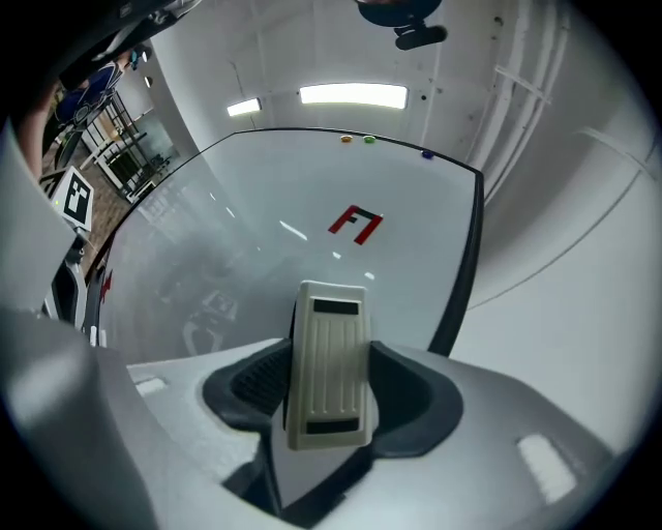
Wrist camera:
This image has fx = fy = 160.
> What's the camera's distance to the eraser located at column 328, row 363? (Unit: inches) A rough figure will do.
3 in
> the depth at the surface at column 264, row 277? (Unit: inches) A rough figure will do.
6 in
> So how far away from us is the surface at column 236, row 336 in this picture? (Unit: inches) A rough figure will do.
5 in
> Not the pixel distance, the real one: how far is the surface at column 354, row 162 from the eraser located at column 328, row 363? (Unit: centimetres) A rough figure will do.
33 cm
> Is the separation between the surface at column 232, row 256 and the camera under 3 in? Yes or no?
no
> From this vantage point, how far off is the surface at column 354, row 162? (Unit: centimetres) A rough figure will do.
28 cm
